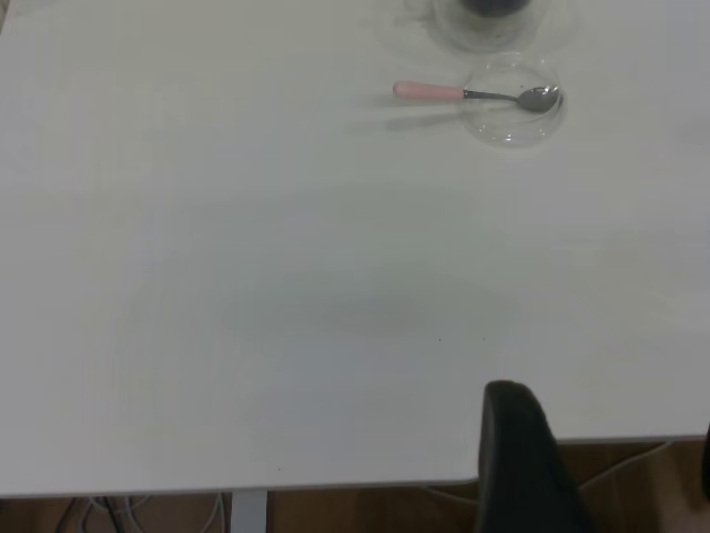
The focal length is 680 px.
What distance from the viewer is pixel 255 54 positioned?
60.7cm

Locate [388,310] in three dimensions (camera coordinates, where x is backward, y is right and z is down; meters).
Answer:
(-0.498, 0.019, 0.026)

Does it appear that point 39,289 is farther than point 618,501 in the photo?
No

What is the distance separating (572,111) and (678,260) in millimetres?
152

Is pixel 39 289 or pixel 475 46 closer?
pixel 39 289

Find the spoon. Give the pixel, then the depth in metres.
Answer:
(427, 91), 0.549 metres

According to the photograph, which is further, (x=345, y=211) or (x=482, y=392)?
(x=345, y=211)

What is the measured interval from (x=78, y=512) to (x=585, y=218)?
3.073 feet

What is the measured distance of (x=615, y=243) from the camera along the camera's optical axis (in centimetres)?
51.9

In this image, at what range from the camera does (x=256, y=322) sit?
0.496 metres

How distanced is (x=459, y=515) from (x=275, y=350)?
0.714m

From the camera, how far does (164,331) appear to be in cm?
49.4

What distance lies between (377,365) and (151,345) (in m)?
0.163

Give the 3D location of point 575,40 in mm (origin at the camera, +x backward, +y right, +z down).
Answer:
(-607, 188, -207)

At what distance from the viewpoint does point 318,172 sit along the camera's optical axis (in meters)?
0.552

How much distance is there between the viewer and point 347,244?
0.523 metres

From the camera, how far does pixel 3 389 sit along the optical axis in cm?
47.7

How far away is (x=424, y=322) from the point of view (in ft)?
1.620
